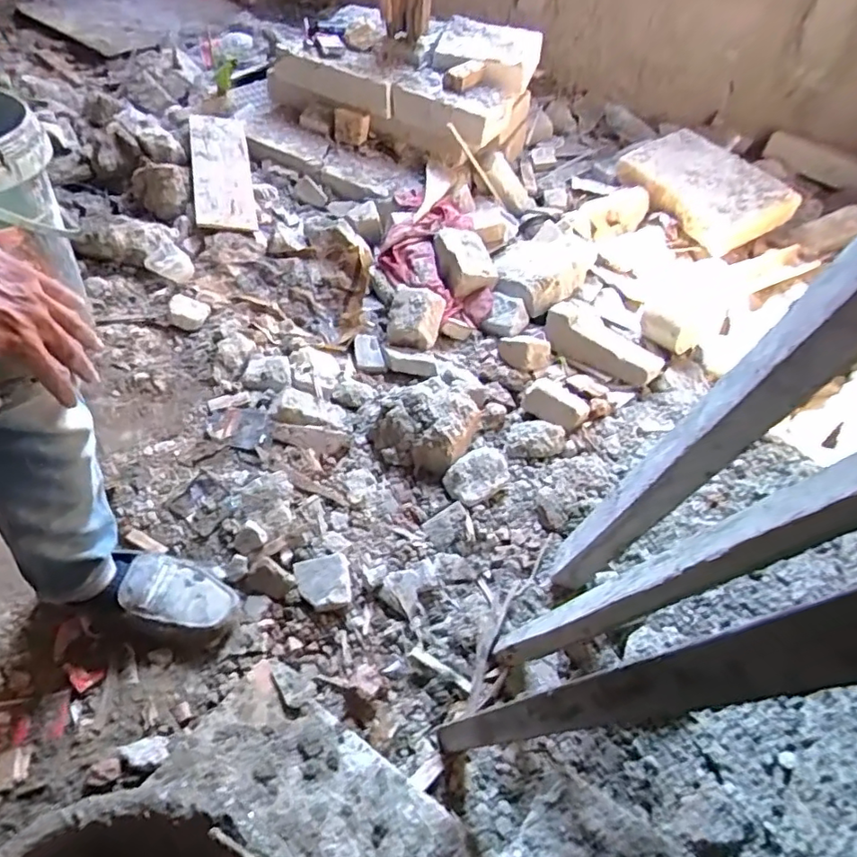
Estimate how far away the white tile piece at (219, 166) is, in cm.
139.0
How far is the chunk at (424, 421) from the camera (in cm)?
101.5
